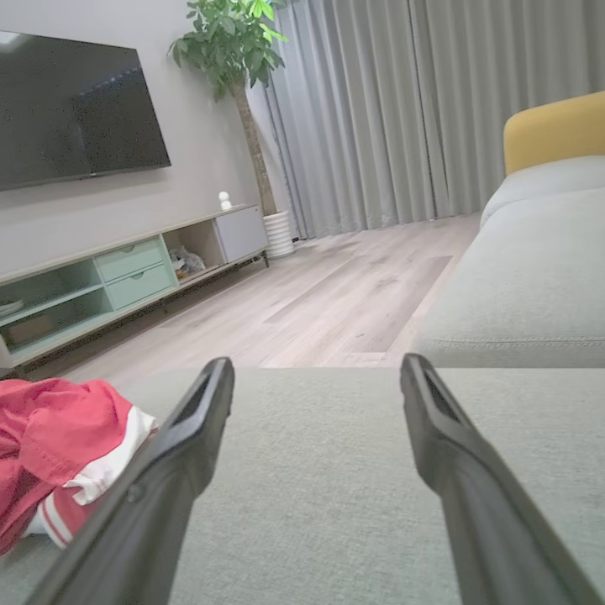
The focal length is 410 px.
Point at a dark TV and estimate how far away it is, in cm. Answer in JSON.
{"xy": [44, 97], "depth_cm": 206.2}
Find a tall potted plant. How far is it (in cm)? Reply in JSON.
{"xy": [227, 49], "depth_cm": 289.1}
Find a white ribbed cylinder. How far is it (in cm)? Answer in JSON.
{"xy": [279, 234], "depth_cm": 340.3}
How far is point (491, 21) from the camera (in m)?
2.81
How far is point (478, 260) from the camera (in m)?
0.84
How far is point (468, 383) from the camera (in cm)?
40.0
